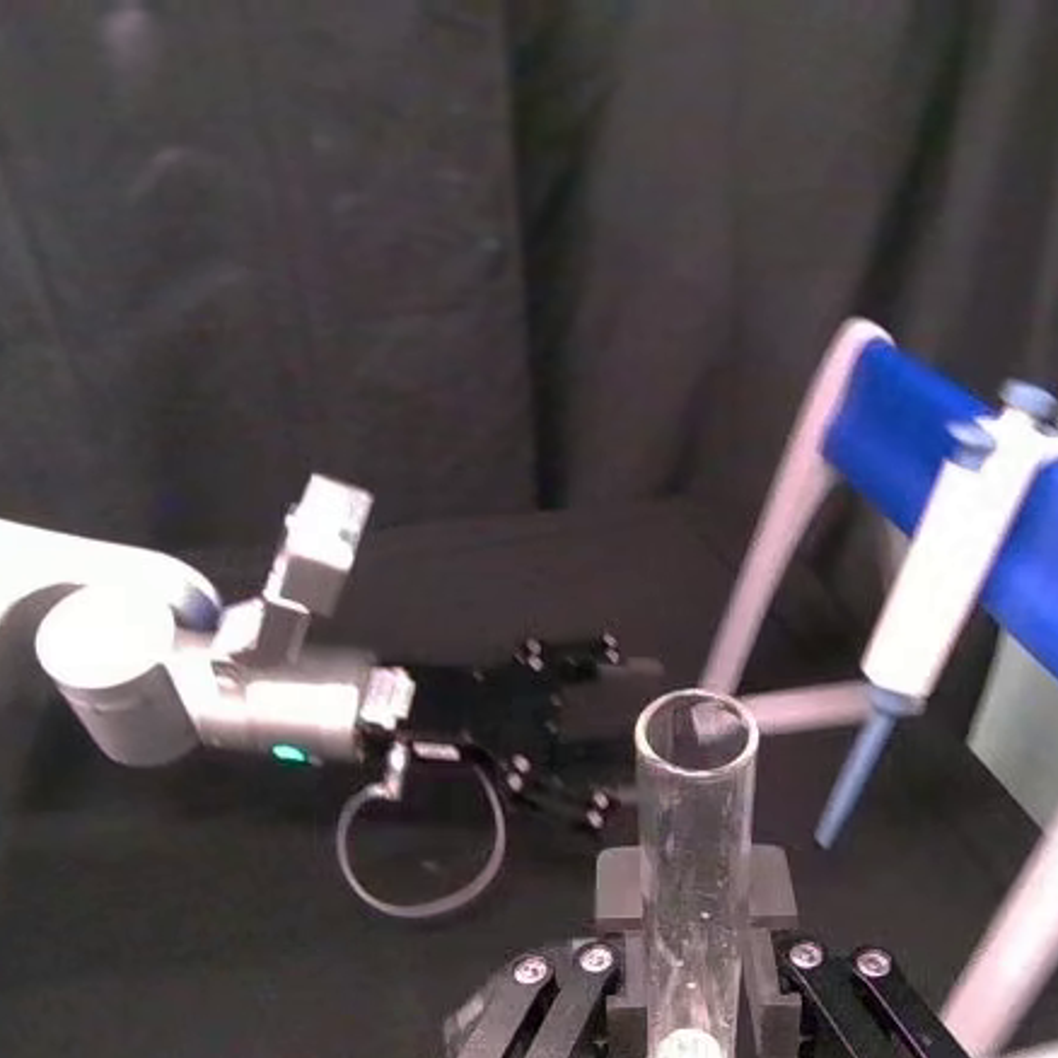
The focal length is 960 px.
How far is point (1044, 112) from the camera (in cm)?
75.9
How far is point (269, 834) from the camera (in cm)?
55.9
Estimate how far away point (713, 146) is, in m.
0.775
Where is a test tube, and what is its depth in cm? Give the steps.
Pixel: (699, 737)
Endpoints: (643, 880), (747, 880)
Size in pixels = 747 − 643 = 104 px
Real size ≈ 1.5 cm
Distance from the camera = focal length × real size ÷ size in pixels = 960 × 1.5 ÷ 104 = 13.8 cm
